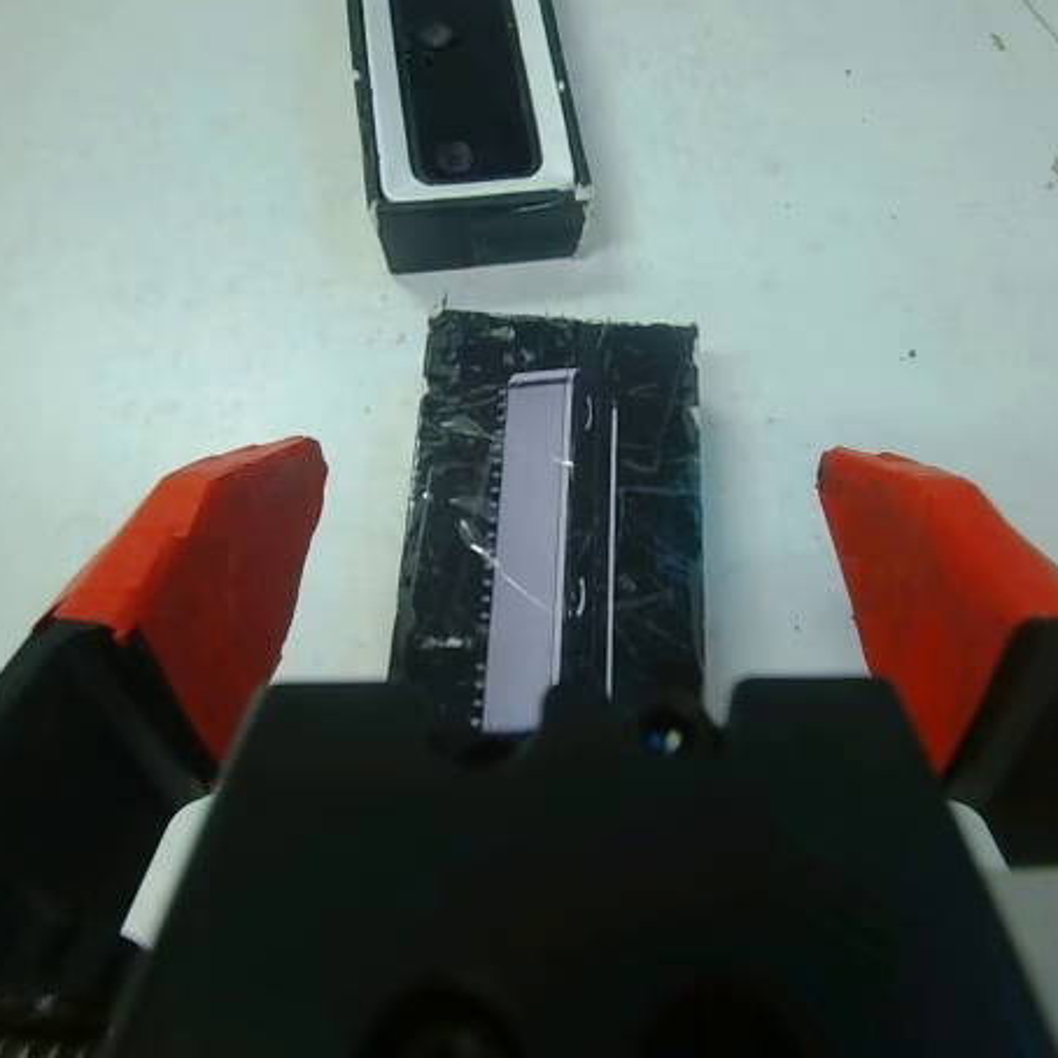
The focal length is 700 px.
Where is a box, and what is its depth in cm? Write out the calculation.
Pixel: (462, 103)
Edges: (357, 110), (567, 85)
Size in pixels = √((567 - 357)² + (110 - 85)²) = 211 px
Physical size ≈ 5.0 cm
Depth = focal length · physical size / size in pixels = 700 · 5.0 / 211 = 16.6 cm
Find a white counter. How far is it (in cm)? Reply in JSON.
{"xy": [108, 243], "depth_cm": 17.7}
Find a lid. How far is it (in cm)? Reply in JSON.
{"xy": [555, 523], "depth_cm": 13.0}
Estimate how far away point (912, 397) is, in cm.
17.2
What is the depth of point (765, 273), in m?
0.181
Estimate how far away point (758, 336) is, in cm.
17.5
